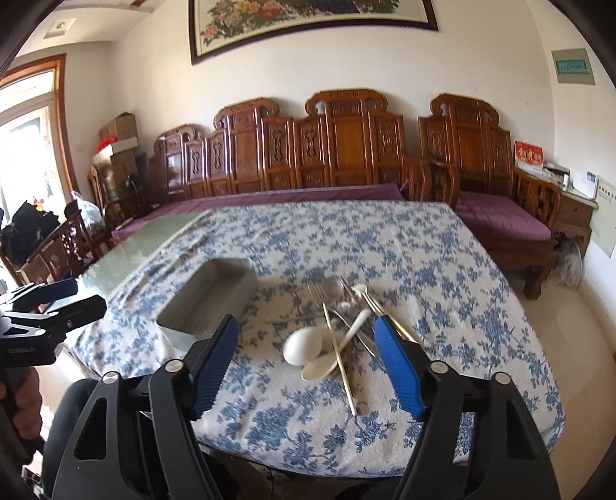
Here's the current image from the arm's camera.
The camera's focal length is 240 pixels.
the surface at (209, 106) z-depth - 1434 mm
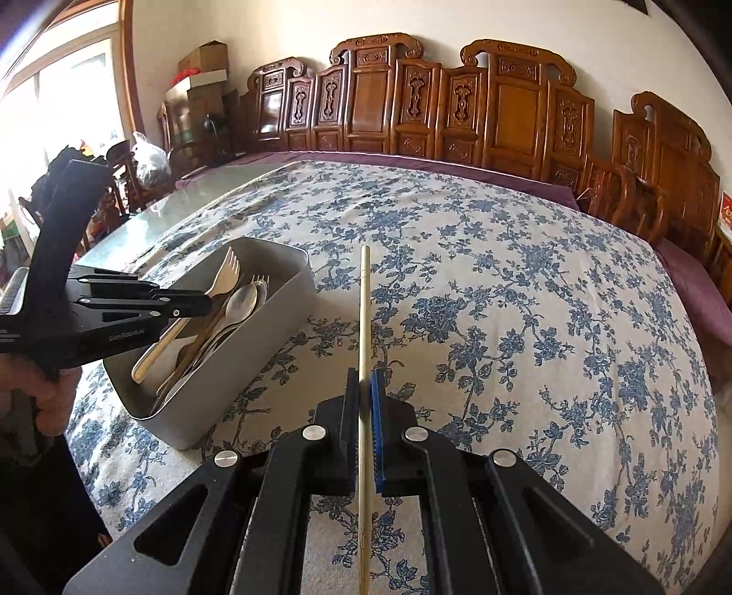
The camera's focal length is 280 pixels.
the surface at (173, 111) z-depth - 1243 mm
